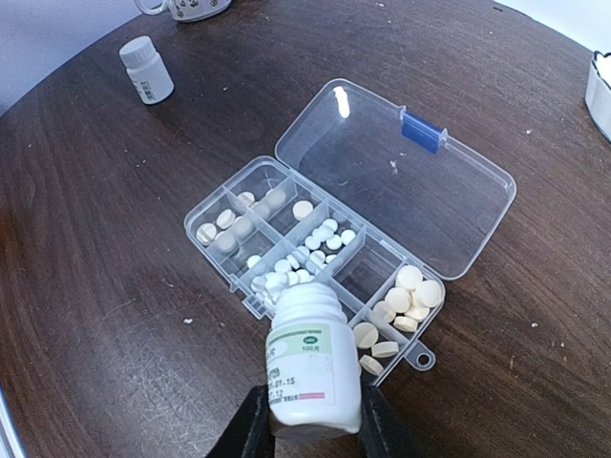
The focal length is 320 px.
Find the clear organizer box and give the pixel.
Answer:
(287, 239)

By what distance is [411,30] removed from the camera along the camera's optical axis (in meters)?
0.29

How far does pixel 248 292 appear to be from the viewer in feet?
0.47

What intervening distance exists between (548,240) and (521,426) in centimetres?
10.8

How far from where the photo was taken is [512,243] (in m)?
0.16

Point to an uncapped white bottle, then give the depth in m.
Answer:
(310,368), 0.080 m

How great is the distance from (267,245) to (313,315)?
7.5cm

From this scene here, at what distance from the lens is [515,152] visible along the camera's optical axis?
7.69 inches

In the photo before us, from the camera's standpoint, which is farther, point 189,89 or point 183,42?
point 183,42

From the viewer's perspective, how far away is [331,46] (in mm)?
279

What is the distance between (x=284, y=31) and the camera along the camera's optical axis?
30.5 cm

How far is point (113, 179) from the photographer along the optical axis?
215mm

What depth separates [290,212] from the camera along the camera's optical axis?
0.18 metres

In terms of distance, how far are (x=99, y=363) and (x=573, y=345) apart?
0.26 metres

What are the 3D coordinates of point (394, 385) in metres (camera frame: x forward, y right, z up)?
(0.132, 0.039, -0.072)

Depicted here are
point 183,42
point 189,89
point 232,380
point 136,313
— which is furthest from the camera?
point 183,42

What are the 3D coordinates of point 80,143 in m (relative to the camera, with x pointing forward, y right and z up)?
(0.246, -0.217, 0.078)

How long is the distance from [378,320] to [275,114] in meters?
0.17

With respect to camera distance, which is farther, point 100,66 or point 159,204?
point 100,66
